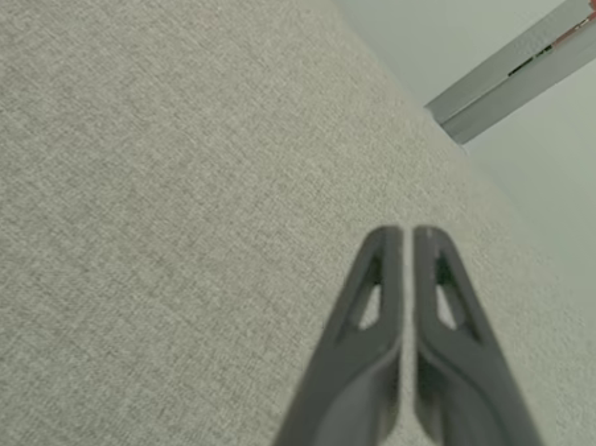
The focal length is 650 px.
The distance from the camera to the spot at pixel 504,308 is 35.9cm.
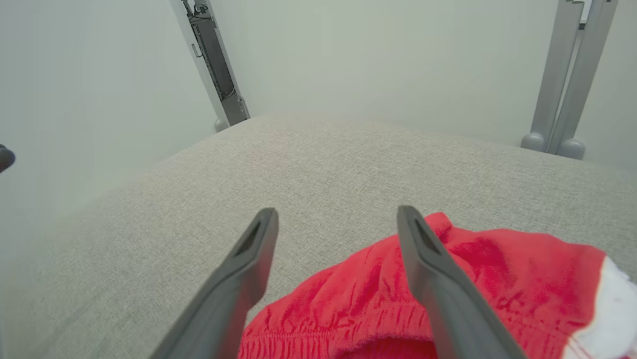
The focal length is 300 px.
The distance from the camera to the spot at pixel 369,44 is 72.1cm.
